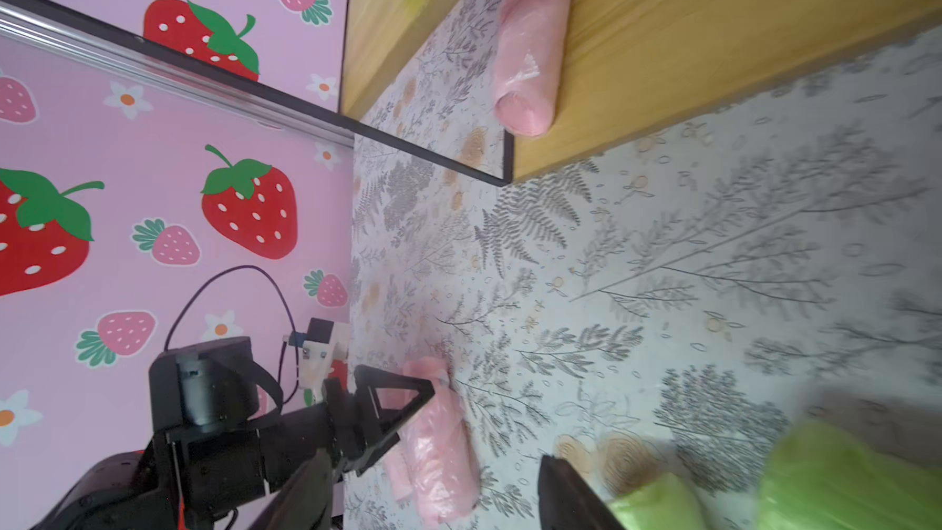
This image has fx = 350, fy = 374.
From the camera's view, to sweep the green roll near [849, 519] away from the gripper, do you sweep to the left?
a) yes
b) no
Answer: b
If the photo were flipped upside down, which of the pink roll near [537, 41] or the green roll near [849, 519] would end up nearer the top edge?
a) the green roll
b) the pink roll
Answer: a
Dragging both straight at the camera, does the pink roll near [537, 41] reach it before the green roll near [849, 519]?
a) no
b) yes
Answer: a
Would it be wrong to say the green roll near [849, 519] is in the right half of the picture?
a) yes
b) no
Answer: b
Printing this photo line by line beginning at the top, would the pink roll near [537, 41] start printing later than the green roll near [849, 519]?
a) yes
b) no
Answer: b
